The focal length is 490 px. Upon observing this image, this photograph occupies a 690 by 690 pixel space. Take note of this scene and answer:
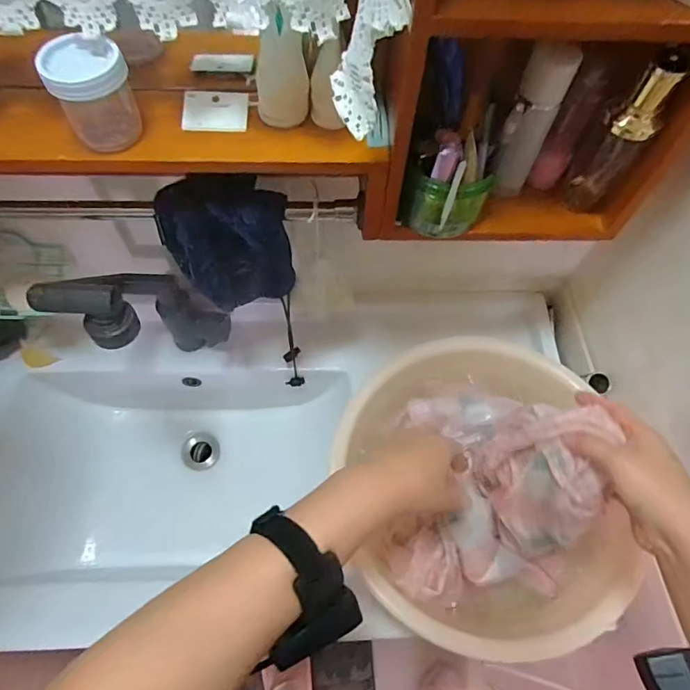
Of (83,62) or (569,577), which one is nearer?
(83,62)

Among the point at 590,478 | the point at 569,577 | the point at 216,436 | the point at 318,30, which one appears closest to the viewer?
the point at 318,30

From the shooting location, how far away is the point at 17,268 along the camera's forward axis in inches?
25.36

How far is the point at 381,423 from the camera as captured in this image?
0.62 meters

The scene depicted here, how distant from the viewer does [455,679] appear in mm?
1194

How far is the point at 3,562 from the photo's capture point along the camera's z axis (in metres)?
0.65

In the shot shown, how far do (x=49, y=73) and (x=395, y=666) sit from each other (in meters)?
1.37

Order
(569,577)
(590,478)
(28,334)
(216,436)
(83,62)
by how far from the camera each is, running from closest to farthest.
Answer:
(83,62), (590,478), (569,577), (28,334), (216,436)

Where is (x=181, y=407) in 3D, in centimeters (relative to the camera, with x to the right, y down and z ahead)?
(-26.6, 10.2, 79.2)

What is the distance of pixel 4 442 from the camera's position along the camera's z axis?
677 millimetres

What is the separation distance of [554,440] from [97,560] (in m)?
0.66

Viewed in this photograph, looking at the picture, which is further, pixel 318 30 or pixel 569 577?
pixel 569 577

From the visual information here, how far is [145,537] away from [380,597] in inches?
17.67

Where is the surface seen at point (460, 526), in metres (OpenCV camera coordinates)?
(0.127, 0.201, 0.540)

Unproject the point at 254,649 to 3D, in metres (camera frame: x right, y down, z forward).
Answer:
(-0.054, 0.182, 0.292)

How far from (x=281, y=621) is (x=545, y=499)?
288 millimetres

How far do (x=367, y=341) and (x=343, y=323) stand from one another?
0.06 m

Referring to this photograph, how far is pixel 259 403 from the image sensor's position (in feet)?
2.56

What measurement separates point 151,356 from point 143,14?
485mm

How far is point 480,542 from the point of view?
0.53 metres

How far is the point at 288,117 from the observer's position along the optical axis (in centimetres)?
41.6

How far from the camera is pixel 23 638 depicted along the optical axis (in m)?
0.64

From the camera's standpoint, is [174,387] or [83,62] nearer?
[83,62]
